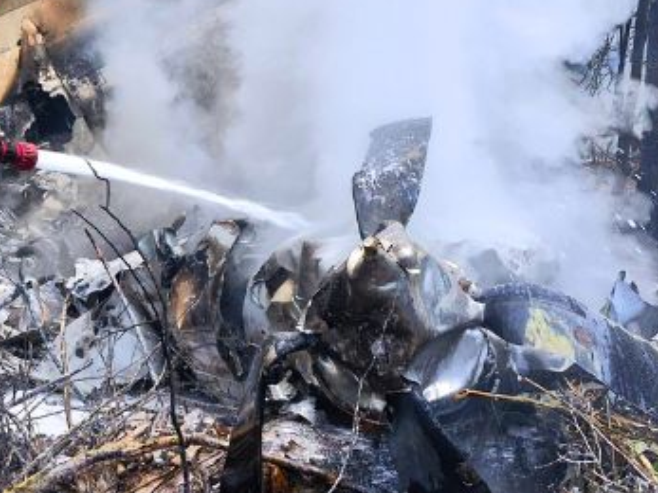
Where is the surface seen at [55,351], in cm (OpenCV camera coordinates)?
(-111, 43, 462)

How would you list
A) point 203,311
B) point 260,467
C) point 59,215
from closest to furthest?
1. point 260,467
2. point 203,311
3. point 59,215

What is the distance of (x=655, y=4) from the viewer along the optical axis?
717 cm

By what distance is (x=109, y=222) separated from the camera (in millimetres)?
6315

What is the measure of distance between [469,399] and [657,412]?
90cm

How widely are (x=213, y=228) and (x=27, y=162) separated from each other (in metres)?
1.56

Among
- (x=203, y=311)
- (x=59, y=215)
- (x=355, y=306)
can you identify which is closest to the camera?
(x=355, y=306)

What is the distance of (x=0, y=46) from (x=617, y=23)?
393cm

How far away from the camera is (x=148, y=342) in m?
4.96

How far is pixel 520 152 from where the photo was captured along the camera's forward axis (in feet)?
21.9

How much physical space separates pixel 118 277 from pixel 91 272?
372 mm

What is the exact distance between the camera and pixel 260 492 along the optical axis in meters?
3.29

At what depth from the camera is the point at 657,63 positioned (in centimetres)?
717

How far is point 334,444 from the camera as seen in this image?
376 centimetres

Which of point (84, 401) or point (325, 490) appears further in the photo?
point (84, 401)

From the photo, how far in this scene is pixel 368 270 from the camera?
383 centimetres

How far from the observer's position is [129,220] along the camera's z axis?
664cm

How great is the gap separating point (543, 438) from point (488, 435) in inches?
6.0

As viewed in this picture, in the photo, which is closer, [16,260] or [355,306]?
[355,306]

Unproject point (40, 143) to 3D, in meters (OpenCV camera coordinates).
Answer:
(-1.86, -0.66, 7.26)

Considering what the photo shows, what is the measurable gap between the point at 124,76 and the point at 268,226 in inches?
131

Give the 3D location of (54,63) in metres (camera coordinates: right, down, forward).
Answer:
(-1.96, -1.30, 7.98)

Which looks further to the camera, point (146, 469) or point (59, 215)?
point (59, 215)
